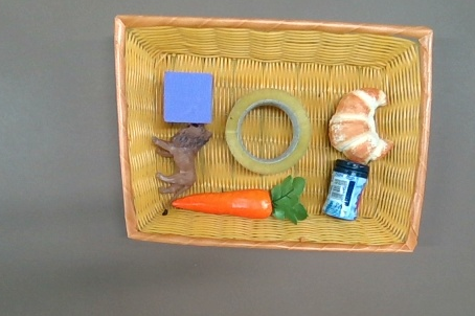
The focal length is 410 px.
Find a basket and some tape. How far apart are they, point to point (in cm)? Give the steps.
Basket: at (313, 60), depth ≈ 55.1 cm
Tape: at (278, 98), depth ≈ 53.7 cm
Difference across the image ≈ 7.5 cm
Depth difference = 55.1 - 53.7 = 1.4 cm
Straight-line distance = sqrt(difference across the image^2 + depth difference^2) = sqrt(7.5^2 + 1.4^2) = 7.6 cm
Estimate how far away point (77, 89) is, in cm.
57.0
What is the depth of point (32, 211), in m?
0.603
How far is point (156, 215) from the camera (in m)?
0.578
